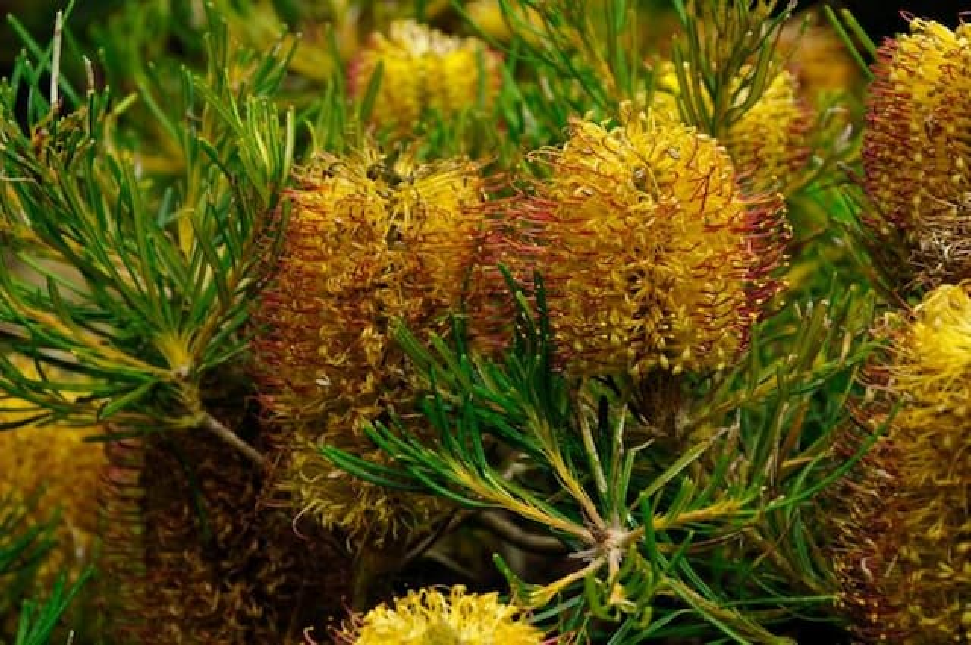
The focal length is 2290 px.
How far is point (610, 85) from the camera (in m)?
0.797
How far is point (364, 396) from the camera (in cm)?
65.7
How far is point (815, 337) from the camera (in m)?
0.639
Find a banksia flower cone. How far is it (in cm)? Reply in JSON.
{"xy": [352, 317], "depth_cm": 64.9}
